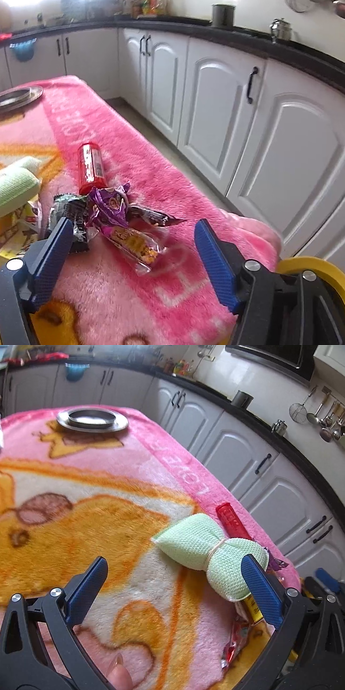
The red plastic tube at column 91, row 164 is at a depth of 25.3 cm.
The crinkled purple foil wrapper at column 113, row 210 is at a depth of 19.9 cm.
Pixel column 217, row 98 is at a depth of 78.3 cm.
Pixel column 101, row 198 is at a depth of 19.3 cm.
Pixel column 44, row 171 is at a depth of 26.5 cm.
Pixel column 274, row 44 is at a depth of 48.2 cm.
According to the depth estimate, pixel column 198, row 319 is 15.3 cm from the camera.
